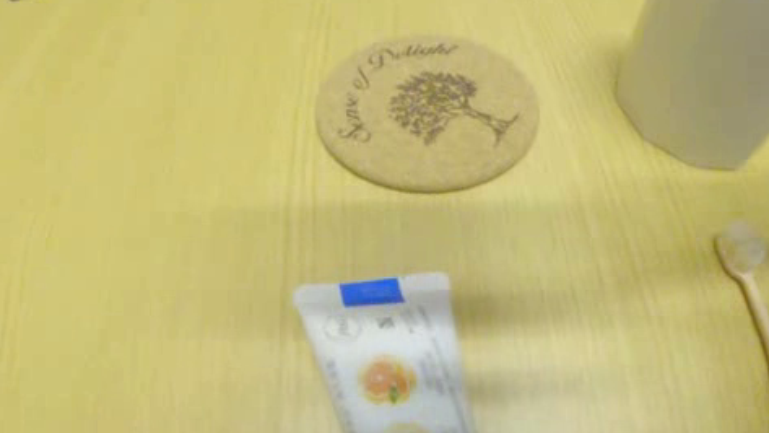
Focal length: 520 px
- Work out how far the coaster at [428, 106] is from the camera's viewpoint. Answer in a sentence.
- The range from the camera to the coaster at [428, 106] is 220 millimeters.
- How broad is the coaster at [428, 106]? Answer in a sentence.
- Edge to edge, the coaster at [428, 106] spans 97 millimeters.
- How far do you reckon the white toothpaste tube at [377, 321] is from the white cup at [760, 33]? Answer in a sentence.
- Between the white toothpaste tube at [377, 321] and the white cup at [760, 33], the distance is 177 millimeters.
